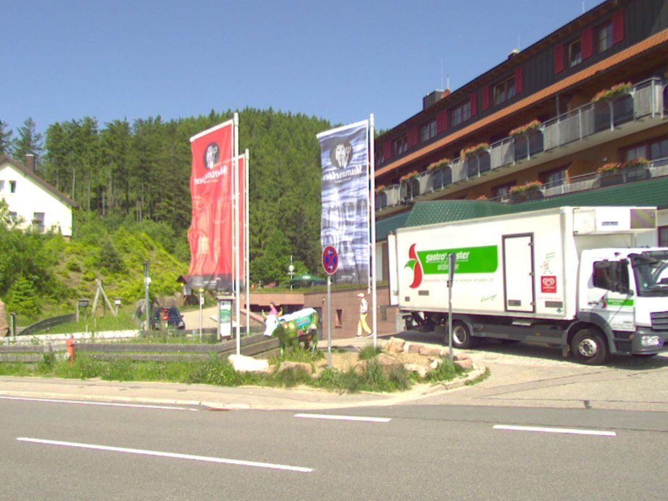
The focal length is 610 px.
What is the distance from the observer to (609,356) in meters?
14.3

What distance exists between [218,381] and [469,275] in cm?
804

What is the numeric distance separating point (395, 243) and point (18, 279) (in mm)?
23214

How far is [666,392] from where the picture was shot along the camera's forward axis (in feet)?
36.1

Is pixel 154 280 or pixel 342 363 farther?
pixel 154 280

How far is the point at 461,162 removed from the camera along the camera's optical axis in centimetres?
3628

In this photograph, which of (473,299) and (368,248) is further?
(473,299)

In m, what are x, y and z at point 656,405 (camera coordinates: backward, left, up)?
(-9.80, -4.97, -2.35)

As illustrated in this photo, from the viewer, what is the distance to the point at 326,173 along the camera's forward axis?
52.7 ft

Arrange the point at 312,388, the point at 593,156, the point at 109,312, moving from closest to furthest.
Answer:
1. the point at 312,388
2. the point at 593,156
3. the point at 109,312

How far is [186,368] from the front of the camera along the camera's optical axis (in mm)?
13659

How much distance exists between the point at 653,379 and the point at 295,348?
24.7ft

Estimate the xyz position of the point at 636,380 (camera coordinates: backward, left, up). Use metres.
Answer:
(-12.41, -5.91, -2.50)

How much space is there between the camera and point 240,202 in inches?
708

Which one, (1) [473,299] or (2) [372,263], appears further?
(1) [473,299]

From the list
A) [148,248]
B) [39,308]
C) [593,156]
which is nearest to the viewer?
[593,156]

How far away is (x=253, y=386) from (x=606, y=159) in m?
22.4

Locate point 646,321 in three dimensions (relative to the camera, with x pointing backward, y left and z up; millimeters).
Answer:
(-13538, -6626, -1505)

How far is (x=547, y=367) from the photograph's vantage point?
1433cm

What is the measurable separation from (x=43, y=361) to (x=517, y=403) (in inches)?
464

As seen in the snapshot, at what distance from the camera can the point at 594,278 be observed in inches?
573

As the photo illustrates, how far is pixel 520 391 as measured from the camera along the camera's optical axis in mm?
11715

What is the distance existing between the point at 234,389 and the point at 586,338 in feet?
27.1
